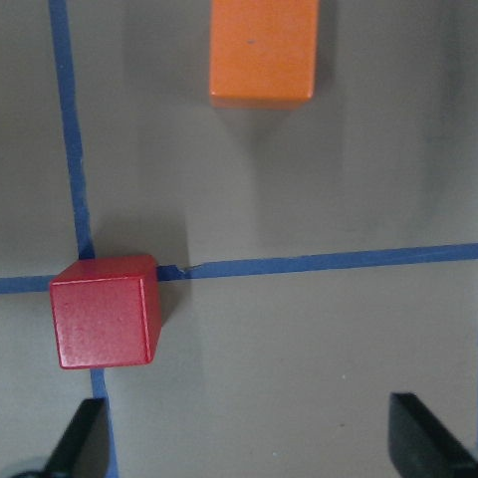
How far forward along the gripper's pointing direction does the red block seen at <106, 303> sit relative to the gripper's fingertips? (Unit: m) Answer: 0.078 meters or so.
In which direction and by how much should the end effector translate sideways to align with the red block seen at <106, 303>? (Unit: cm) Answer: It's 6.6 centimeters to the left.
